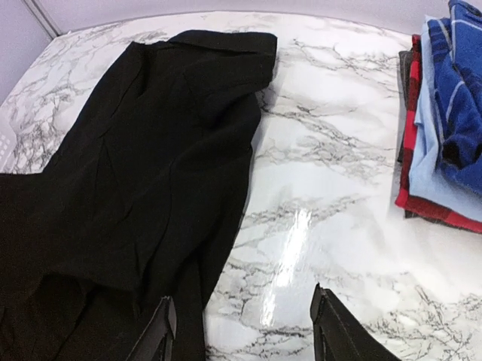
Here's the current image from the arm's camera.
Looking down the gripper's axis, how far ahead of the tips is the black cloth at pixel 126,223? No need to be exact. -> 119 mm
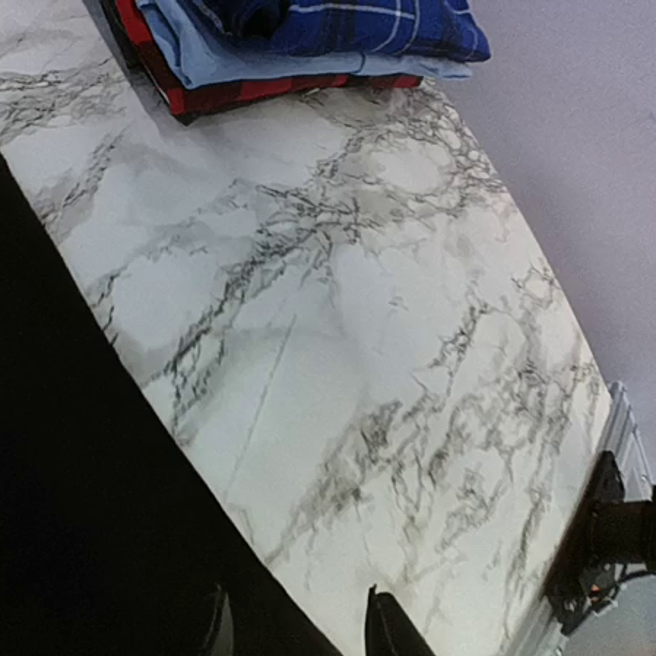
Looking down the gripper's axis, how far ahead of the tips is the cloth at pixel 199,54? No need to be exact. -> 196 mm
